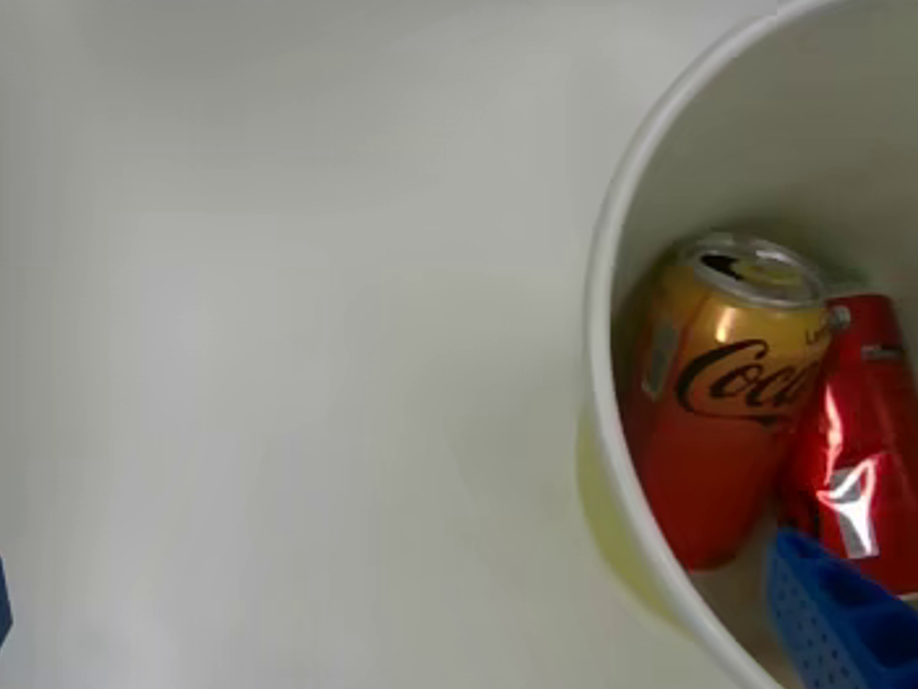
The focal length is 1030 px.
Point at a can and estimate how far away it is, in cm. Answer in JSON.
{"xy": [726, 356], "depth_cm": 35.3}
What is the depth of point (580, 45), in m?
0.52
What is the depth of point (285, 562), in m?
0.45
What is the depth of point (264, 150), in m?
0.51
